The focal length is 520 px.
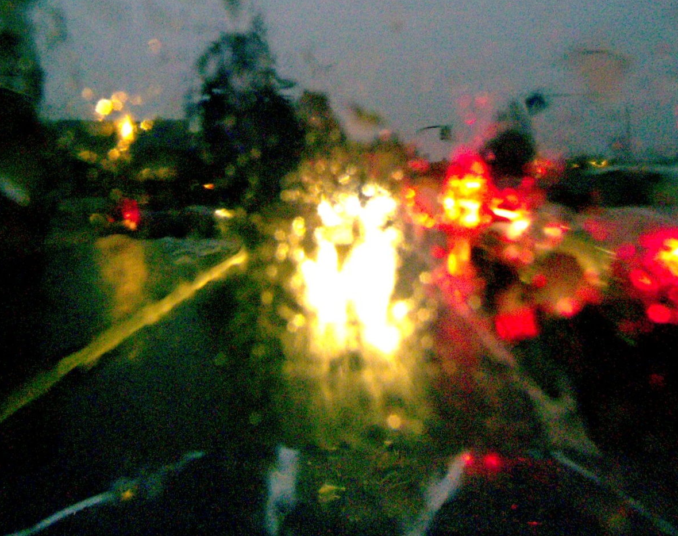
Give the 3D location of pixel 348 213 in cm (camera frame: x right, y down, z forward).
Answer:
(20, -166, 1590)

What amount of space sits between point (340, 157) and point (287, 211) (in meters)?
25.0

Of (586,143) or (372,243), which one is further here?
(586,143)

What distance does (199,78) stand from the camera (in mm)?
30862

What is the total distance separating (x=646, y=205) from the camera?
4409mm

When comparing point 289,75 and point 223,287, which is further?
point 289,75

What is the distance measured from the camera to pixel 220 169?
106 feet

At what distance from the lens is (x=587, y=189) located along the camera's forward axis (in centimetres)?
592

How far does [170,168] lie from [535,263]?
35.9m

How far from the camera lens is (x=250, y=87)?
3123 centimetres

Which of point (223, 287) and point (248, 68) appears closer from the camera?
point (223, 287)

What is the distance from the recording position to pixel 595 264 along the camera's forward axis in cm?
526

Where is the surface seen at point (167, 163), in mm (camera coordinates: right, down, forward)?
(-12896, -7644, 37107)

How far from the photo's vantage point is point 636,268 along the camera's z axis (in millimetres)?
4607

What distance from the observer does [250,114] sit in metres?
29.9

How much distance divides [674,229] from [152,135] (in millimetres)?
57638

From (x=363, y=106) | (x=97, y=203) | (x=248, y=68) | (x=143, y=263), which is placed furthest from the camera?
(x=97, y=203)

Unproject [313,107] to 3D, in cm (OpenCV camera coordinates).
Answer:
(-306, -1768, 5625)

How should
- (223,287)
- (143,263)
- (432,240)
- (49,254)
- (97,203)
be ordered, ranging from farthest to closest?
(97,203)
(432,240)
(49,254)
(143,263)
(223,287)

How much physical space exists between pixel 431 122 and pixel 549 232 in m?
35.8

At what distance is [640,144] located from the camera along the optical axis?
27630mm

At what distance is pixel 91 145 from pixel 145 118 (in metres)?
6.90

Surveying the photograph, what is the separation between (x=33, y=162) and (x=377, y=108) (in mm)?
32831
